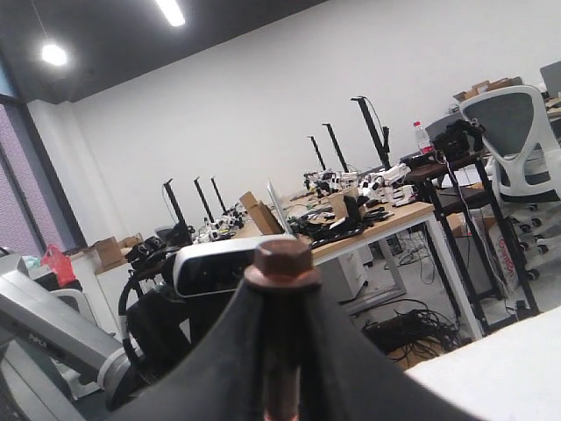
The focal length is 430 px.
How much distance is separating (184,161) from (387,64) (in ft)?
8.705

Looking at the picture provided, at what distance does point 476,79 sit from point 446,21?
73.8cm

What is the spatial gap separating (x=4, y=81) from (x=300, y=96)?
320.3 cm

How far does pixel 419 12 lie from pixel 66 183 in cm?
441.4

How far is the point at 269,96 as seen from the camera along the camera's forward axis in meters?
5.128

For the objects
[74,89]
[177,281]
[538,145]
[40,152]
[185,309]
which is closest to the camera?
[177,281]

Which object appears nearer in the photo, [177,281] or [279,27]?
[177,281]

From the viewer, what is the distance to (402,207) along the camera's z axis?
1.919 meters

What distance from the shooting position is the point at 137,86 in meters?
5.221

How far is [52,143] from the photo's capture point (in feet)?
15.854

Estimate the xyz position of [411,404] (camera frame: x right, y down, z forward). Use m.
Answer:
(0.019, 0.031, 0.063)

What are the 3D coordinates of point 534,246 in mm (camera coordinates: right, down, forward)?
(1585, 347, 2721)

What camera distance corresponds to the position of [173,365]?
0.266 m

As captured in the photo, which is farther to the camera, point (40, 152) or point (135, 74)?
point (135, 74)

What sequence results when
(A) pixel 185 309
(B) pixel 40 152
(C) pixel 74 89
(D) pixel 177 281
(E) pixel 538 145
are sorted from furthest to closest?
1. (C) pixel 74 89
2. (B) pixel 40 152
3. (E) pixel 538 145
4. (A) pixel 185 309
5. (D) pixel 177 281

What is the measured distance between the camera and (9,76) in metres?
4.694

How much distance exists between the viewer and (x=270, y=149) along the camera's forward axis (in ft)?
16.834

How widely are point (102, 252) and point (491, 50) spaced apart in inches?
186.39

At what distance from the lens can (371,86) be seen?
5.036 m

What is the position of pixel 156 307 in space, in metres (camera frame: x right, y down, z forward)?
(-0.080, 0.075, 0.276)

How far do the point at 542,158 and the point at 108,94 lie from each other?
4696 mm

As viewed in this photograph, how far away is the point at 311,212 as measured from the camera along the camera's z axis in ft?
8.663
